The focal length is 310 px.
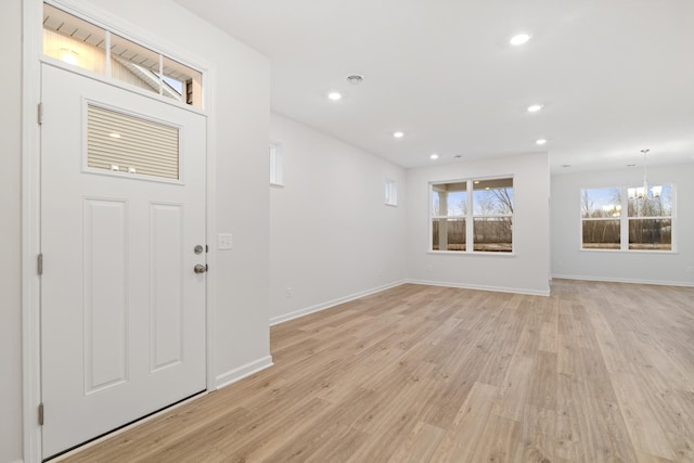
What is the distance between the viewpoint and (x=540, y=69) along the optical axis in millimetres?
2912

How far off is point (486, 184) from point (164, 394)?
262 inches

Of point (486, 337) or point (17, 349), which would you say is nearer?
point (17, 349)

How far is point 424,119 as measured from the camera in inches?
168

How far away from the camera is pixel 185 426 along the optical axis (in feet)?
6.15

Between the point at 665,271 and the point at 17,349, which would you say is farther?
the point at 665,271

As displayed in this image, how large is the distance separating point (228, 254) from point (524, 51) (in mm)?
2952

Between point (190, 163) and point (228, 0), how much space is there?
1.12 metres

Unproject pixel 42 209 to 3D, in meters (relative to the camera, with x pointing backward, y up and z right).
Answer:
(-1.57, 0.11, -1.53)

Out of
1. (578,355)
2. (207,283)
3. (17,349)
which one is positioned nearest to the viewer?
(17,349)

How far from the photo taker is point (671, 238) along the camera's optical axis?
7020mm

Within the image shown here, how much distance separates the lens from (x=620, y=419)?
6.42 feet

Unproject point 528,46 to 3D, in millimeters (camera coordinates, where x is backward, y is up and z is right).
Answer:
(-2543, 1514, 1483)

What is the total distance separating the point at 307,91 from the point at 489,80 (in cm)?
190

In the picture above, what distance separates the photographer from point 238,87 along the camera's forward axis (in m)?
2.50

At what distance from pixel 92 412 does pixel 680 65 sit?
519 centimetres

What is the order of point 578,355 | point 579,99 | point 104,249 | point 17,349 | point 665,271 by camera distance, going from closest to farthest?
point 17,349
point 104,249
point 578,355
point 579,99
point 665,271

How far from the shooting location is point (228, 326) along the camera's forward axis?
2.40 metres

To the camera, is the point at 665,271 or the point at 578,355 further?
the point at 665,271

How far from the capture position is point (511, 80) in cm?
313

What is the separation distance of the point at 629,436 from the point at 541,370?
879mm

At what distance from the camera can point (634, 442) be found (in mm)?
1737

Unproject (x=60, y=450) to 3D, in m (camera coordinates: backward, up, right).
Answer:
(-1.61, -1.13, -1.48)
